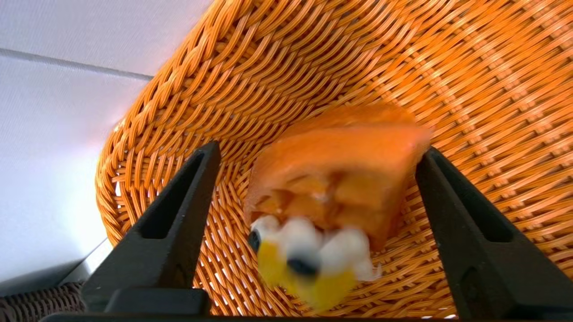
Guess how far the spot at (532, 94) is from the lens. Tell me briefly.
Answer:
About 128 millimeters from the camera.
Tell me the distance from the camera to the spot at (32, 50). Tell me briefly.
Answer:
Approximately 101 millimeters.
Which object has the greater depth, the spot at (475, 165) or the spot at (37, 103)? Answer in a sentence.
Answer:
My answer is the spot at (475, 165).
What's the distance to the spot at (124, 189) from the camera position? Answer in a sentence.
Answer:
It's about 175 millimeters away.
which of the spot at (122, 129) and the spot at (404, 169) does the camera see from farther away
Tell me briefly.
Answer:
The spot at (122, 129), I'd say.
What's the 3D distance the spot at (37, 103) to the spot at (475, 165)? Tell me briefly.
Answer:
201 millimeters
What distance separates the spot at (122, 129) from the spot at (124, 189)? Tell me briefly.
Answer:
Roughly 41 millimeters.
